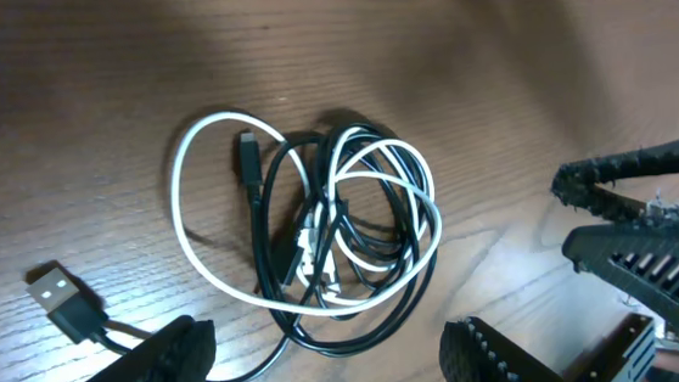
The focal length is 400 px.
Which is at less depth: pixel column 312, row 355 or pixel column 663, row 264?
Pixel column 663, row 264

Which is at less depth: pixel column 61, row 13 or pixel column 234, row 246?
Pixel column 61, row 13

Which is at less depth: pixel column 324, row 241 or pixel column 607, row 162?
Pixel column 607, row 162

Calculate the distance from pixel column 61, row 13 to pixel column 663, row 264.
About 9.5 inches

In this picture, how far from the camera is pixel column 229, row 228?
About 7.6 inches

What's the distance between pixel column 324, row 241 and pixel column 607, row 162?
About 5.3 inches

